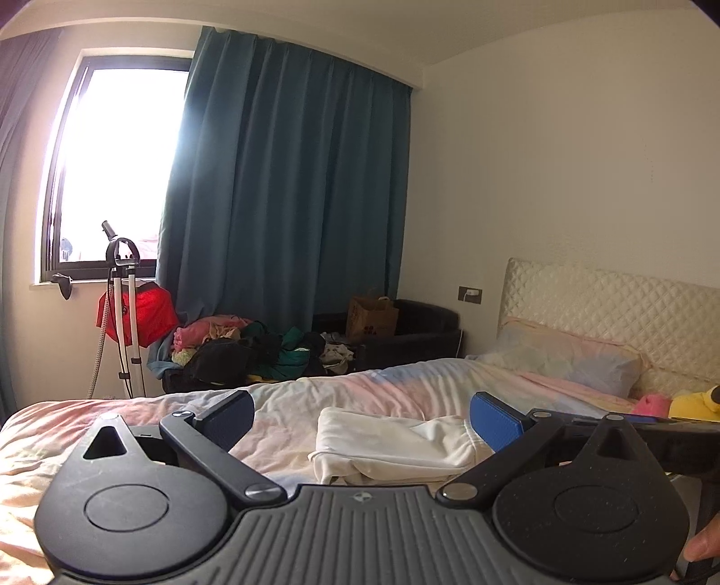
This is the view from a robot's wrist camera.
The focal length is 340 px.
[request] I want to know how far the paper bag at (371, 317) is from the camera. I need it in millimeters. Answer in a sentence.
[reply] In this image, the depth of the paper bag at (371, 317) is roughly 1993 mm.
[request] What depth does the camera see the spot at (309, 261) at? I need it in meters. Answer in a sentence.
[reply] From the lens, the spot at (309, 261) is about 2.010 m away.
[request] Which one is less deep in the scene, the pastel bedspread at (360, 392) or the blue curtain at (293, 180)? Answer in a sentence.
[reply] Of the pastel bedspread at (360, 392) and the blue curtain at (293, 180), the shallower in depth is the pastel bedspread.
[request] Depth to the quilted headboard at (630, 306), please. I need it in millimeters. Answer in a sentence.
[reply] The z-distance from the camera to the quilted headboard at (630, 306) is 1026 mm.
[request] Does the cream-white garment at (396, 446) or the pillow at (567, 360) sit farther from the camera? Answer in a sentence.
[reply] Seen from the camera, of the cream-white garment at (396, 446) and the pillow at (567, 360) the further one is the pillow.
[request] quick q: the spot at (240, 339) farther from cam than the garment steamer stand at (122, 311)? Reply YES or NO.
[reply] YES
